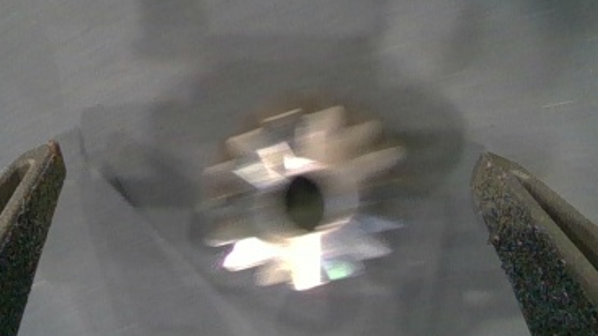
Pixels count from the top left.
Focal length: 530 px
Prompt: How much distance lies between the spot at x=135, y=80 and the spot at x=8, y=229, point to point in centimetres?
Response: 5.8 cm

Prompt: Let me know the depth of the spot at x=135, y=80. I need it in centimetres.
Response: It's roughly 13.2 cm from the lens.

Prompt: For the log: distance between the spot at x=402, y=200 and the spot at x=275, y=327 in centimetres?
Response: They're about 5.4 cm apart.

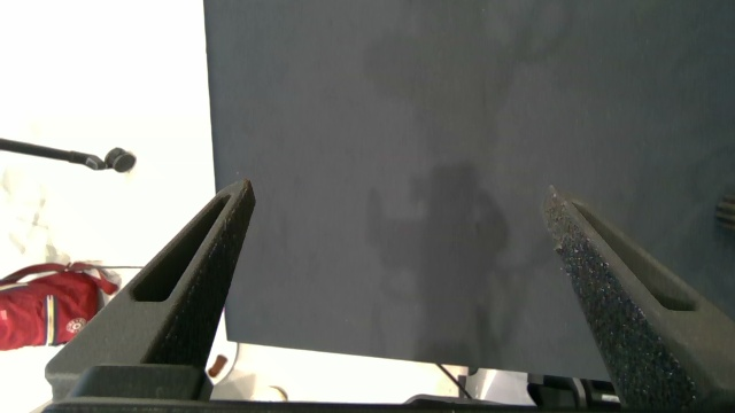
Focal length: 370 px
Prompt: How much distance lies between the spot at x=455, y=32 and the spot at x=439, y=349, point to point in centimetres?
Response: 30.9 cm

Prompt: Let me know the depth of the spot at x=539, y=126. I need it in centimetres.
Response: It's roughly 33.6 cm from the lens.

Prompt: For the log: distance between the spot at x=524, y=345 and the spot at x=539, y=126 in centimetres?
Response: They're about 21.1 cm apart.

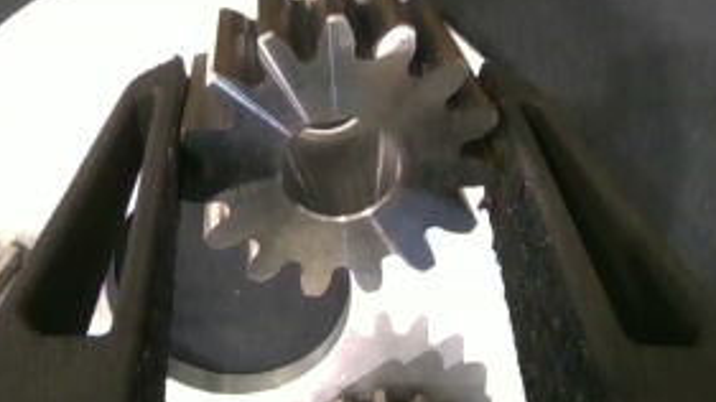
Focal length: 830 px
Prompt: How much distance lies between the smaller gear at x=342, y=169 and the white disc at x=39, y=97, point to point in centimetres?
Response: 7.8 cm

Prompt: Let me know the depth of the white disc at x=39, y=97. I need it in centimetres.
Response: It's roughly 15.9 cm from the lens.

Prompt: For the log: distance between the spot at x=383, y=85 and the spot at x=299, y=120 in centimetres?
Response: They're about 1.2 cm apart.

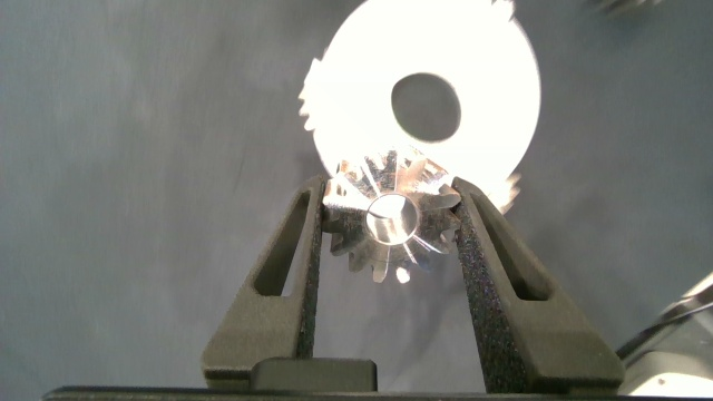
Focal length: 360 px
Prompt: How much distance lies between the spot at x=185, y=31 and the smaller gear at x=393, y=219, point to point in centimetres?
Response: 18.8 cm

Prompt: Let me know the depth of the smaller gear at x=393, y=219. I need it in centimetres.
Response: It's roughly 11.0 cm from the lens.

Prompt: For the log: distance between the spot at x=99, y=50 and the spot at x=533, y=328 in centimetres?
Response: They're about 26.1 cm apart.

